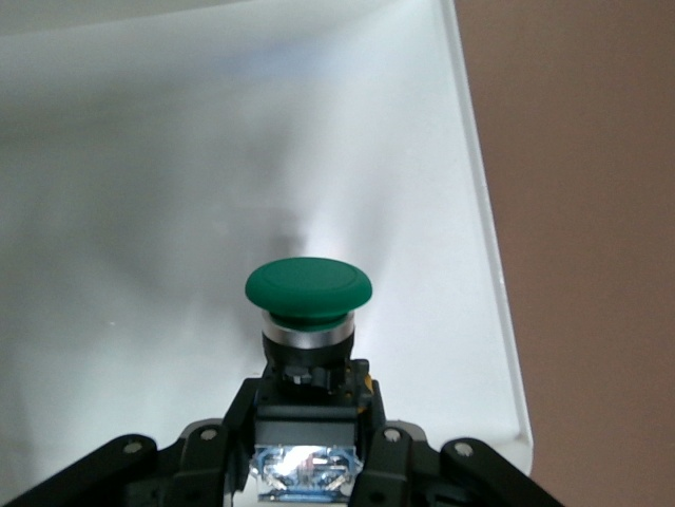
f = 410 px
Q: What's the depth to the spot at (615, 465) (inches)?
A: Roughly 12.7 in.
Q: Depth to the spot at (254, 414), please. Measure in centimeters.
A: Looks like 13.6 cm.
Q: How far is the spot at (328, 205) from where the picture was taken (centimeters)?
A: Somewhere near 20.0 cm.
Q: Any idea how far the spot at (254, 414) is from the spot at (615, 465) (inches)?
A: Just about 13.0 in.
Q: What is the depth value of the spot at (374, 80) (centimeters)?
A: Roughly 19.9 cm from the viewpoint.
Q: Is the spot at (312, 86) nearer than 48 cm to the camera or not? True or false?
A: true
